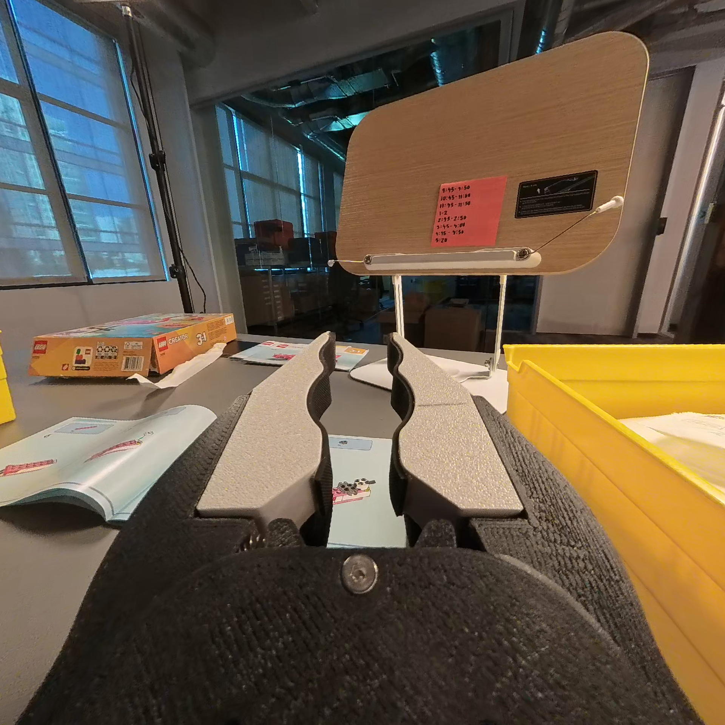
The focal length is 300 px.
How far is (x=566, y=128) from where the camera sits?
1.033 feet

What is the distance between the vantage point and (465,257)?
1.146 ft

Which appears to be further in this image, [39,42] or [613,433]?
[39,42]

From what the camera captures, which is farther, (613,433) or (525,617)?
(613,433)

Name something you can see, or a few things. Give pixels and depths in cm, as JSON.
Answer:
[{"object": "dark tripod pole", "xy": [157, 164], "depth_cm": 85.0}, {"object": "grey table", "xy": [178, 393], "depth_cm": 40.8}, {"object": "open instruction booklet", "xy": [98, 455], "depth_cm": 24.1}, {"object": "yellow bin", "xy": [588, 451], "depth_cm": 13.0}, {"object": "wooden book stand", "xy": [494, 157], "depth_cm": 35.1}, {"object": "orange toy-brick box", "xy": [129, 345], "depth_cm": 45.4}]

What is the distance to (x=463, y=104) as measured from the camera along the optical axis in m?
0.369

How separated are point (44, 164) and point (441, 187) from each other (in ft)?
11.510

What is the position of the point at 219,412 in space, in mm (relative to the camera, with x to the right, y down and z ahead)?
(-166, 58, 353)

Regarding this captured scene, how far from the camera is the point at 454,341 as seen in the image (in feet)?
9.341

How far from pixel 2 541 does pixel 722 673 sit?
0.340m

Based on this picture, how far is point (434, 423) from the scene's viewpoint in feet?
0.277

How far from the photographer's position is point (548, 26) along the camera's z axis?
7.427 ft

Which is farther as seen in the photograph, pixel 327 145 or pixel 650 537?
pixel 327 145

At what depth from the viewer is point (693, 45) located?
2559mm

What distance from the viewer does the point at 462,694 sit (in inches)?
1.52

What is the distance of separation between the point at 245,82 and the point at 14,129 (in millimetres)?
1763

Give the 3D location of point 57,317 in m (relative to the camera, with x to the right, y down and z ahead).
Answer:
(-2.442, -0.358, 2.433)

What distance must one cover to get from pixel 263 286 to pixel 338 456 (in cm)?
392.4
